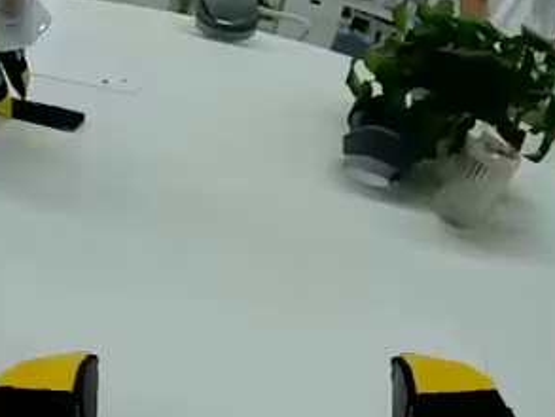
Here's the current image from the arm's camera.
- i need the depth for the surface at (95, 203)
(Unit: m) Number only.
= 0.375
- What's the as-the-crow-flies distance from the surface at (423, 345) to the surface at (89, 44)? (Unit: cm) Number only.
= 78.3
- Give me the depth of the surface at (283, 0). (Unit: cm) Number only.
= 240.1
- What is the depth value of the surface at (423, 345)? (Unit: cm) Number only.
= 35.4
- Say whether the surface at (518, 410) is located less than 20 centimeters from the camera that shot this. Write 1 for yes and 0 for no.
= 0
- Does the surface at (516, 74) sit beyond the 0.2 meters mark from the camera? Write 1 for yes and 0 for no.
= 1
